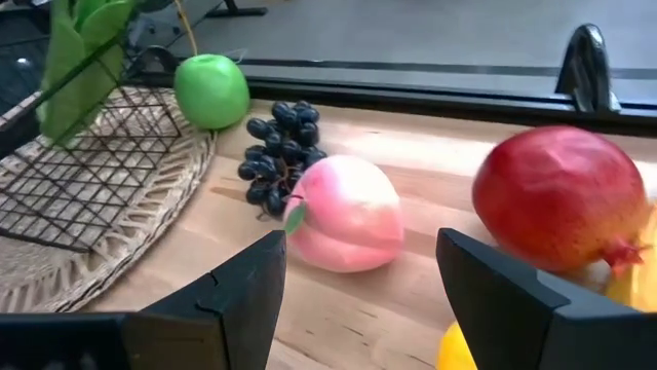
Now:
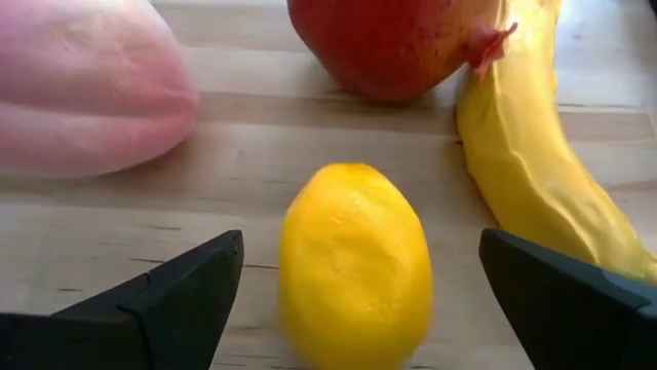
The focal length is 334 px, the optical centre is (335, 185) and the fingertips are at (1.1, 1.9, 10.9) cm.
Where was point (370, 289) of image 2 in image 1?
out of view
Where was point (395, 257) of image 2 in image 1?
out of view
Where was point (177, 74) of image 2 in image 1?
[396, 228]
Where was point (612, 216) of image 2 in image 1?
out of view
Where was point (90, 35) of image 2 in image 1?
[367, 210]
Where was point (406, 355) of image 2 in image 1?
out of view
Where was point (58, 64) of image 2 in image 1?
[351, 222]
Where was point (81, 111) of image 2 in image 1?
[352, 243]
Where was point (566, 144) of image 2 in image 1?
out of view
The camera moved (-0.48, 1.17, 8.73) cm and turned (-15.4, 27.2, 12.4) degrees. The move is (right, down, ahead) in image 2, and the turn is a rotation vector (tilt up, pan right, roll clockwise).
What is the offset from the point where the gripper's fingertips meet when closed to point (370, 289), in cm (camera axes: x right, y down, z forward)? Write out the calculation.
In image 1: out of view, so can't triangulate
Depth by eye ≈ 8.8 cm
Right of the camera = (x − centre x) × depth / focal length = (370 − 335) × 8.8 / 334 = 0.9 cm
Down from the camera = (y − centre y) × depth / focal length = (289 − 185) × 8.8 / 334 = 2.7 cm
From the fingertips = (right, down, depth) − fingertips = (0.9, 2.7, 8.8) − (1.1, 1.9, 10.9) = (-0.2, 0.8, -2.1) cm
Between the fingers? yes
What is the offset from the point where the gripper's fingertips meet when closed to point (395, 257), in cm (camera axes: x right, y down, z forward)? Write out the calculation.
In image 1: out of view, so can't triangulate
Depth by eye ≈ 9.1 cm
Right of the camera = (x − centre x) × depth / focal length = (395 − 335) × 9.1 / 334 = 1.6 cm
Down from the camera = (y − centre y) × depth / focal length = (257 − 185) × 9.1 / 334 = 2.0 cm
From the fingertips = (right, down, depth) − fingertips = (1.6, 2.0, 9.1) − (1.1, 1.9, 10.9) = (0.5, 0.1, -1.8) cm
Between the fingers? yes
